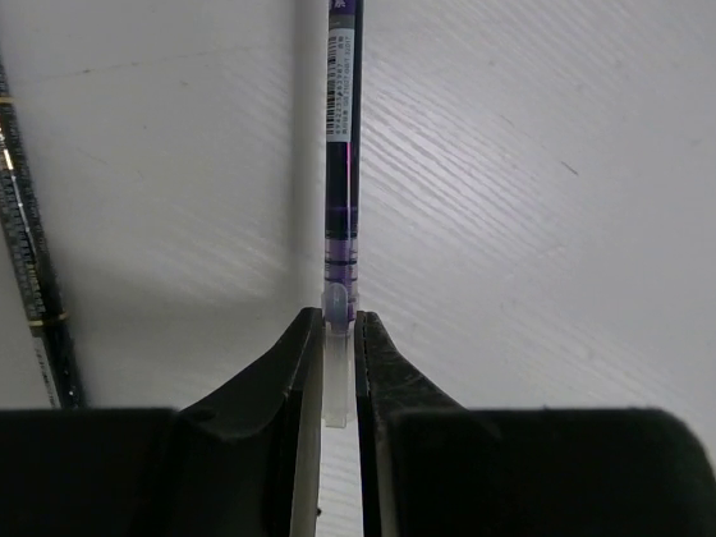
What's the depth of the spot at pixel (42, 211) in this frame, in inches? 5.3 in
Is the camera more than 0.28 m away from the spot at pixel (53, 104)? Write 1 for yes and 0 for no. 0
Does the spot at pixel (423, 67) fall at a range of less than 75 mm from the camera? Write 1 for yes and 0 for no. 0
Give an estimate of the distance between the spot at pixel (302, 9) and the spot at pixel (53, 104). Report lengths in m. 0.075 m
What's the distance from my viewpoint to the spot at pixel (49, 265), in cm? 13.7 cm
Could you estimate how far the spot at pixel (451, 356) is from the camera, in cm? 19.2 cm
